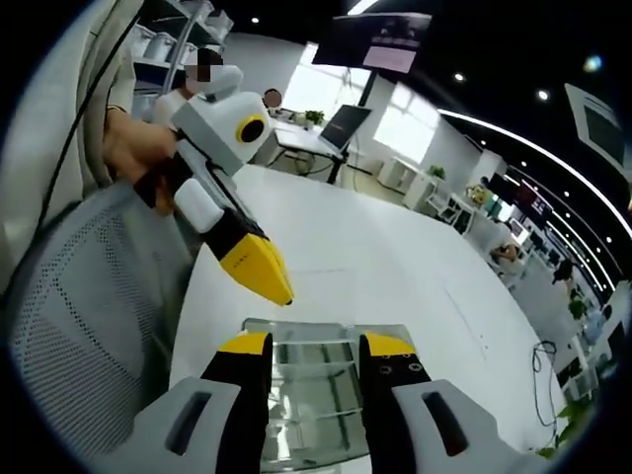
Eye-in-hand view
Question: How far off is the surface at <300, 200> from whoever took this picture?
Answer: 58.5 cm

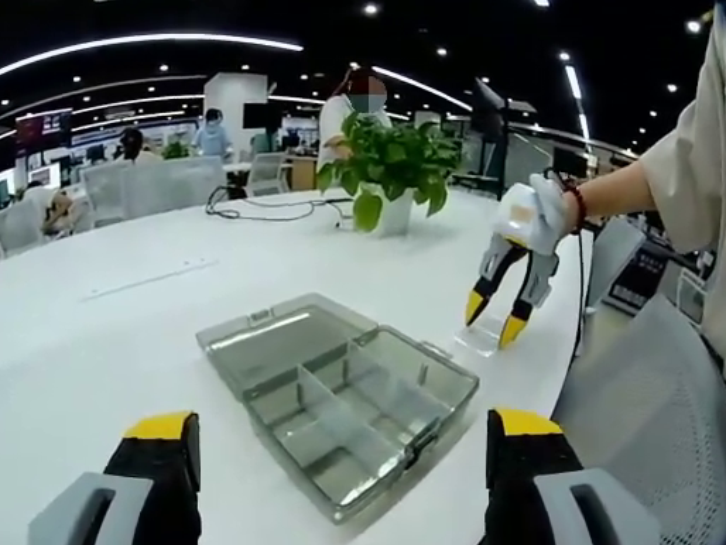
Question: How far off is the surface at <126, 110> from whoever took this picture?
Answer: 392.7 cm

